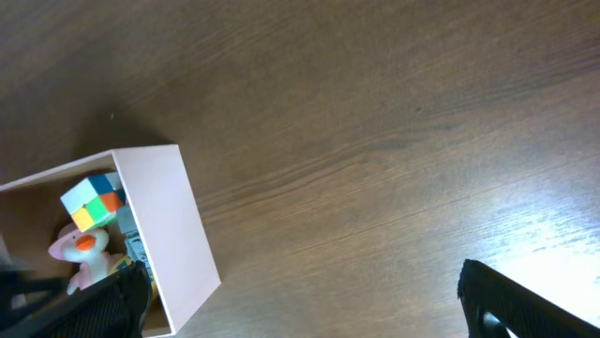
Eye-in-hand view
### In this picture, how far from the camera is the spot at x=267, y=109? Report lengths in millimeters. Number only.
350

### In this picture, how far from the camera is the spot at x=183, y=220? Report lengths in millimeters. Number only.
361

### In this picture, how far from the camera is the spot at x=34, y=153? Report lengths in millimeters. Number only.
424

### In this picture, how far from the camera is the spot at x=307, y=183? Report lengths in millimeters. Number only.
352

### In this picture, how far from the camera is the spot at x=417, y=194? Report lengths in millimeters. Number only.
329

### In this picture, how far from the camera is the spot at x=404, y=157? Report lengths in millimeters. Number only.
327

